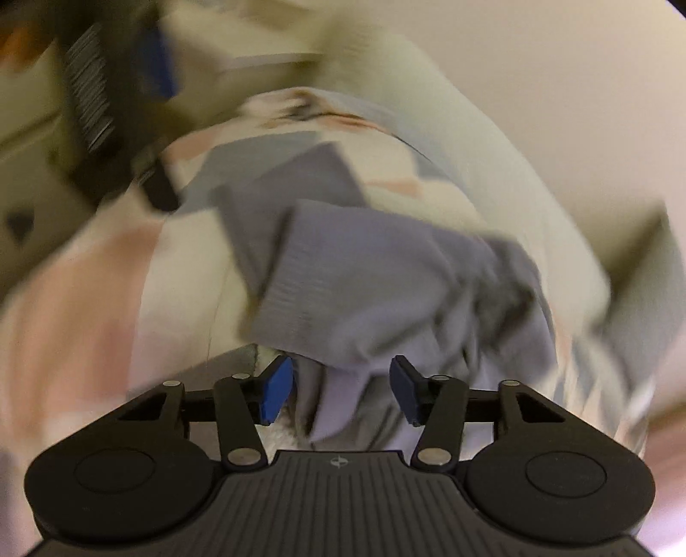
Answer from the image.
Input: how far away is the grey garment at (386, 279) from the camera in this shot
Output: 21.4 centimeters.
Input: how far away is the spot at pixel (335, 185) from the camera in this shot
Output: 24.9 centimeters.
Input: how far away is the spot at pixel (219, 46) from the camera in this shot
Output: 36.4 centimeters.
